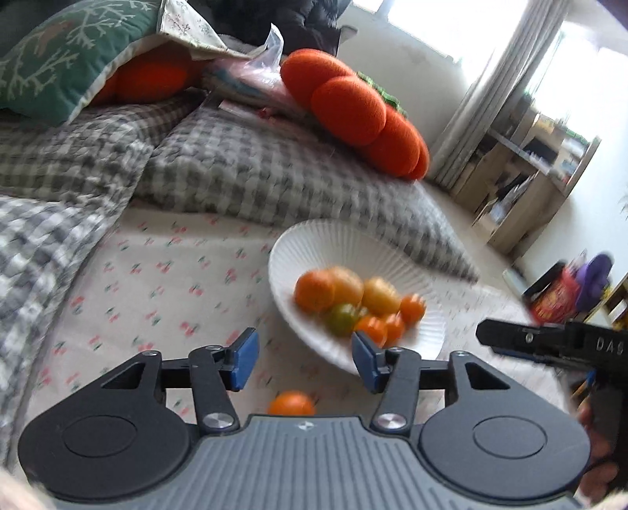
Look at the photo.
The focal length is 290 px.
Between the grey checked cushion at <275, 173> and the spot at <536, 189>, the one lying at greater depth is the spot at <536, 189>.
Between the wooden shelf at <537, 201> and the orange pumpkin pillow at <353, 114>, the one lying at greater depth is the wooden shelf.
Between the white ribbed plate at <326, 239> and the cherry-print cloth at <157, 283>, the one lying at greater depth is the white ribbed plate.
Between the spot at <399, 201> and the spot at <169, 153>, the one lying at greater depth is the spot at <399, 201>.
